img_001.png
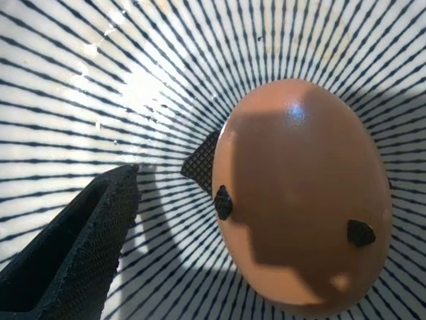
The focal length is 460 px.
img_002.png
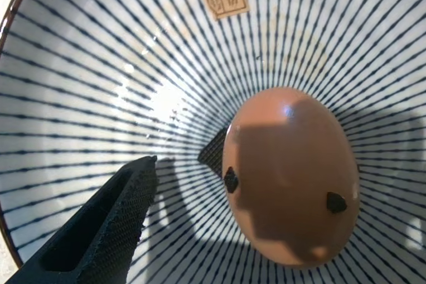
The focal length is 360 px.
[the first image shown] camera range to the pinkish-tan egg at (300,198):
0.097 m.
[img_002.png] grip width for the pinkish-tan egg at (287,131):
0.040 m.
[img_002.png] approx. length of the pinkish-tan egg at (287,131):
0.057 m.
